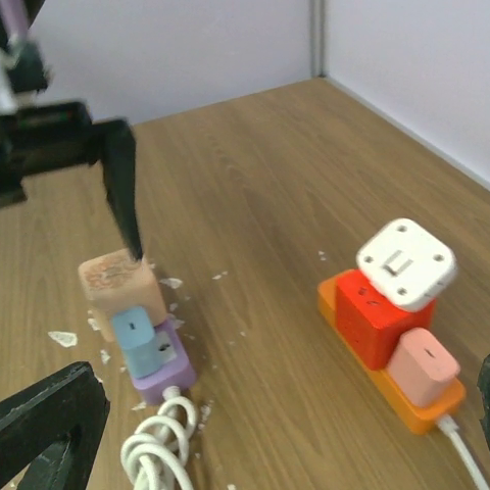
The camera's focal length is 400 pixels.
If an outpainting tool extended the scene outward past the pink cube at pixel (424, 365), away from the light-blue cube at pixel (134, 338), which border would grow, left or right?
Right.
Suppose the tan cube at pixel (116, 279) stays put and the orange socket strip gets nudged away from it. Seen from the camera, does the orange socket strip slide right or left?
Right.
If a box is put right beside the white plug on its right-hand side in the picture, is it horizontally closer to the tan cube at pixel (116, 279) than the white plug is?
No.
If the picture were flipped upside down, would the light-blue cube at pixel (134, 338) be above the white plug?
Yes.
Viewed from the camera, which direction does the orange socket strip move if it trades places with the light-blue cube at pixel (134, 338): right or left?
Left.
